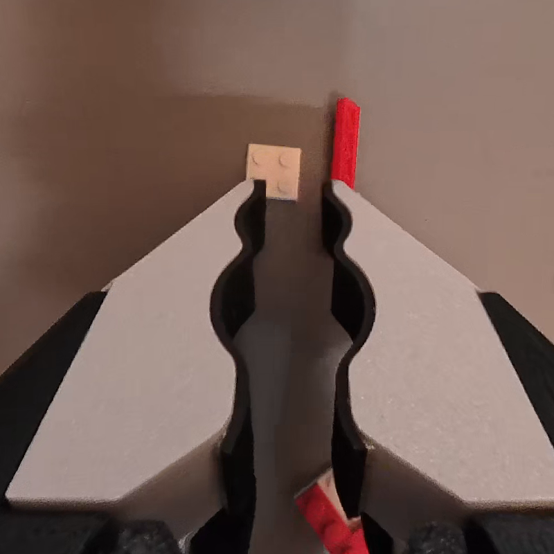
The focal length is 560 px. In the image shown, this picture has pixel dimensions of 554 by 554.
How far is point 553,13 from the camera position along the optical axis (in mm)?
176

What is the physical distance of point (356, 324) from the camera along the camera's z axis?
0.339ft

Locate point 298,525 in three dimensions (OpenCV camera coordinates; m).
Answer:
(0.006, 0.069, 0.164)

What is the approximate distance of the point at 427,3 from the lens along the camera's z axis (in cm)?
17.6

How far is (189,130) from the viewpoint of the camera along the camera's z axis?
6.77 inches

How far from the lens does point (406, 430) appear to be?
0.240 ft

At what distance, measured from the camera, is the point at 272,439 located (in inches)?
6.53

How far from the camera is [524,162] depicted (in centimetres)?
17.3

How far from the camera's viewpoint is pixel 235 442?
7.5 centimetres
